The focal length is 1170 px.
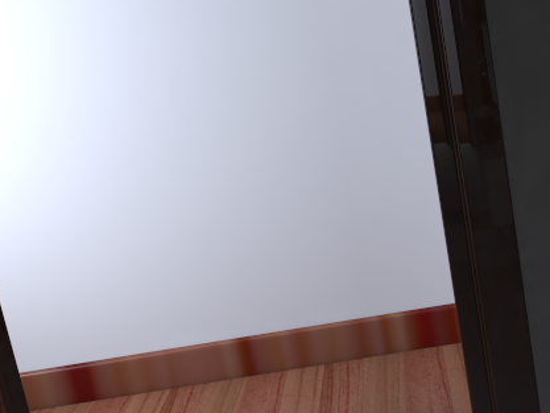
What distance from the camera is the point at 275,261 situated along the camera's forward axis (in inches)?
126

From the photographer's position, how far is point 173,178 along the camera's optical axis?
3.18 metres

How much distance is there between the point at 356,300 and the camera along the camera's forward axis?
126 inches

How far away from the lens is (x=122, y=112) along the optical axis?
315 centimetres

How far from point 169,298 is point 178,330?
3.6 inches

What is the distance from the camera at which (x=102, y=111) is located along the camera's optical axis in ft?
10.4

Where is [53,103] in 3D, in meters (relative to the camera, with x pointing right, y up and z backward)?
(-0.57, 0.26, -3.16)

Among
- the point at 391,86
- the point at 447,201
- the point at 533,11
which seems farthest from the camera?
the point at 391,86

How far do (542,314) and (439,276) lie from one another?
1.63 metres

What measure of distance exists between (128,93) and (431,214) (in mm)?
853

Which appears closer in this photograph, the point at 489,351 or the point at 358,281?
the point at 489,351

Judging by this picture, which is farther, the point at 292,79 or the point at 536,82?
the point at 292,79

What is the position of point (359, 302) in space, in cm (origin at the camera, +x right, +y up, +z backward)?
(23, -26, -320)

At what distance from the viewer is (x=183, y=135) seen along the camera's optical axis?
10.3ft

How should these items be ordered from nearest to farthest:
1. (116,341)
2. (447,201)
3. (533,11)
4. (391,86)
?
1. (533,11)
2. (447,201)
3. (391,86)
4. (116,341)

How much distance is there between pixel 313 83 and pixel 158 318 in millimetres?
770

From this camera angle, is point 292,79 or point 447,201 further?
point 292,79

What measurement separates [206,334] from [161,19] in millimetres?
846

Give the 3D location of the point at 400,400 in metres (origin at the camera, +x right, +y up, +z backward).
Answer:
(0.31, -0.47, -2.83)

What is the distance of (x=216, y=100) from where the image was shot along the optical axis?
3126 millimetres

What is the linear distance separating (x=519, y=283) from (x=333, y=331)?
169 centimetres

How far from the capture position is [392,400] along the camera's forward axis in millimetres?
2841

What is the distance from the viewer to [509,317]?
1.55m
